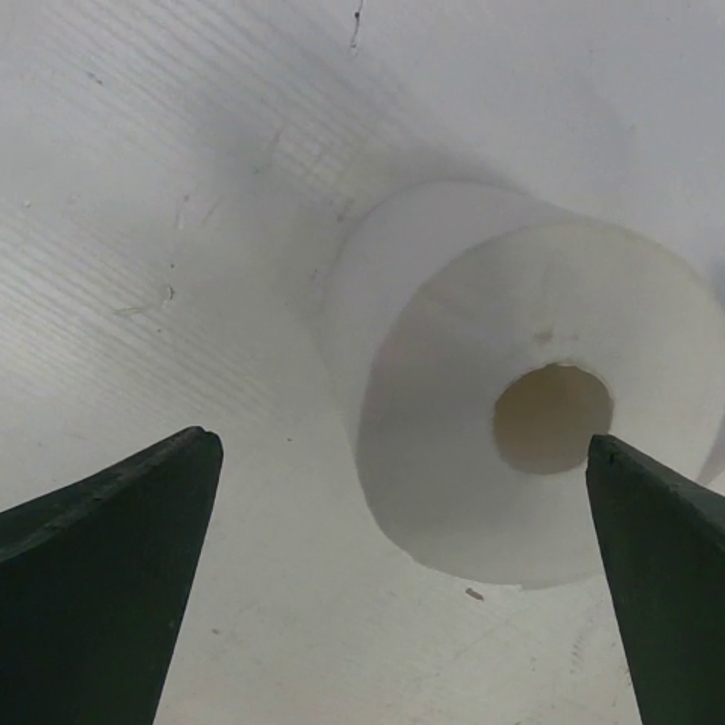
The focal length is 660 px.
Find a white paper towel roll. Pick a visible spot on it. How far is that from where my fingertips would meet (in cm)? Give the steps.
Where the fingertips would meet: pixel (399, 445), depth: about 14.9 cm
White paper towel roll: pixel (526, 333), depth: about 16.6 cm
Forward = object depth - fingertip depth = 16.6 - 14.9 = 1.7 cm
Right of the fingertips: about 3.1 cm
Down from the fingertips: about -2.6 cm
Total distance = sqrt(forward^2 + right^2 + down^2) = sqrt(1.7^2 + 3.1^2 + (-2.6)^2) = 4.4 cm
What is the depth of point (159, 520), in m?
0.116
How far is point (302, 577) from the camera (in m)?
0.299
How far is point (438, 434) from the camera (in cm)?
17.1
